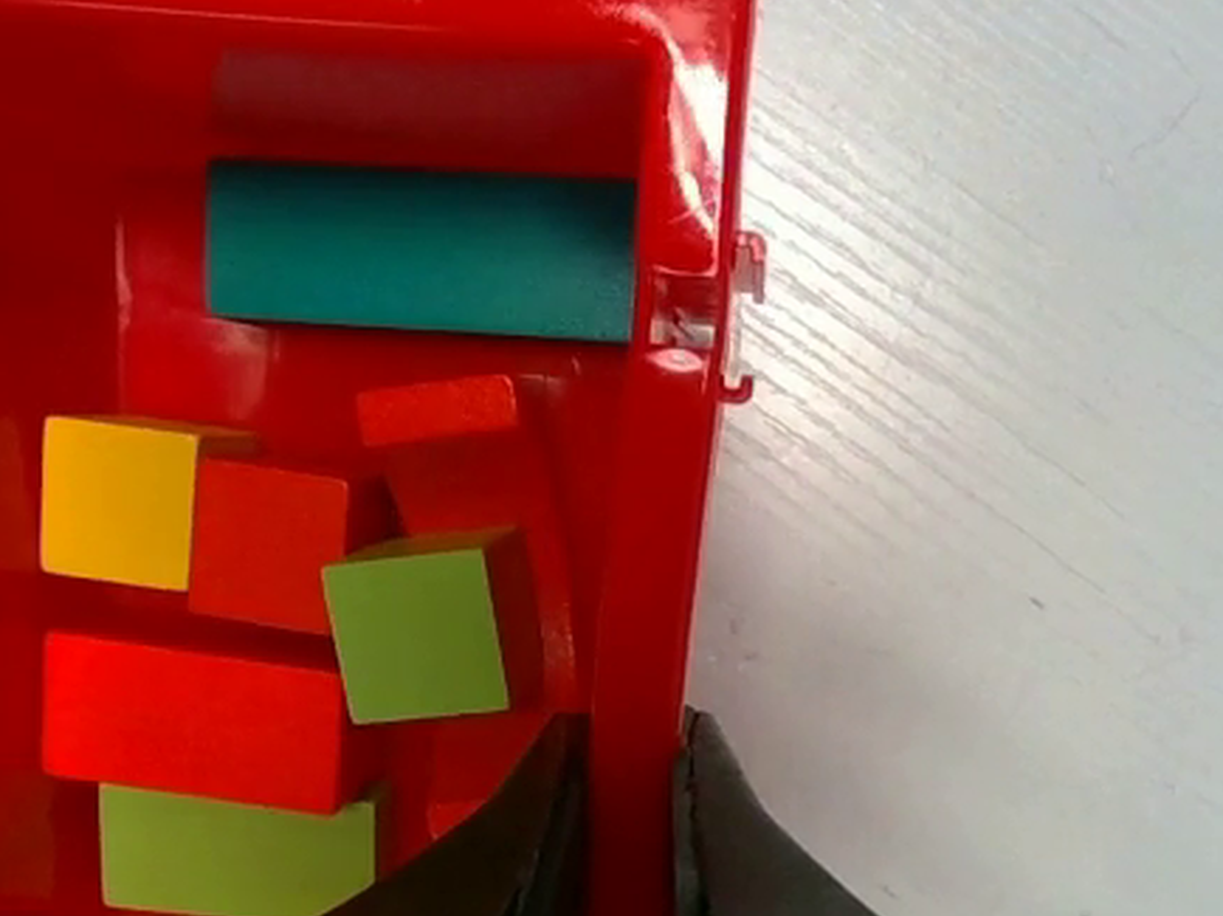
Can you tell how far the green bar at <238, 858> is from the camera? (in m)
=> roughly 0.185 m
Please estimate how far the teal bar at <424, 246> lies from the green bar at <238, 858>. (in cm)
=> roughly 10.5 cm
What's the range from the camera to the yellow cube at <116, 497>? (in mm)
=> roughly 172 mm
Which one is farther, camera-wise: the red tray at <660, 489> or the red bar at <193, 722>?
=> the red bar
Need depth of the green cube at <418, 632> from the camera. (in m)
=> roughly 0.164 m
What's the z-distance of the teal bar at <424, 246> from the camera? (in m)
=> roughly 0.164 m
